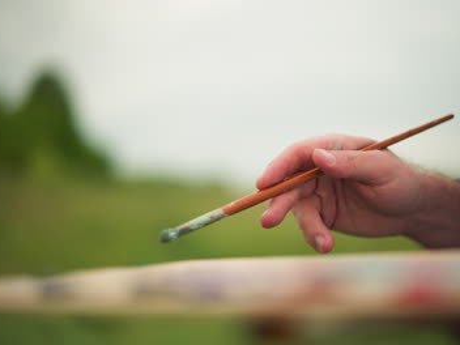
- i need the depth for the paintbrush seen at (279,187)
Tell me briefly.
- Estimated at 52.6 centimeters.
- Checking: how far is the spot at (397,186) from my camera right now? Tell me briefly.
- Maybe 55.2 centimeters.
- What's the camera depth reading for the spot at (459,212)? Tell me briefly.
- Maybe 59.2 centimeters.
- i need the depth for the spot at (365,213)
Tell me briefly.
- Maybe 59.1 centimeters.
- Estimate the camera's range to the spot at (452,187). Answer in a sentence.
- I'd estimate 58.6 centimeters.
